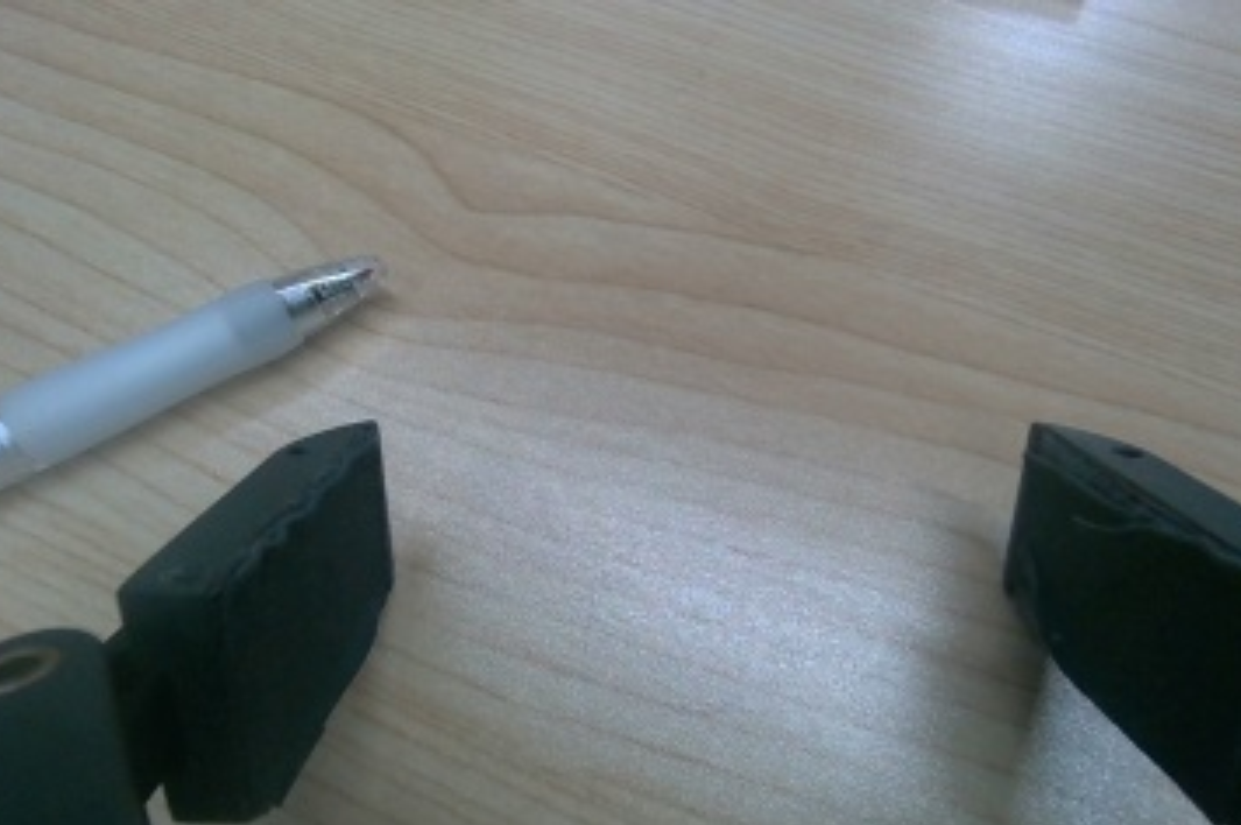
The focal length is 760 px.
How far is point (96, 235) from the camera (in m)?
0.131
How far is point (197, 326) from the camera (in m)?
0.110
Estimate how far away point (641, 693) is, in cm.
9.6
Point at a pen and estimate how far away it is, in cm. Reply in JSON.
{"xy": [138, 393], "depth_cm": 10.7}
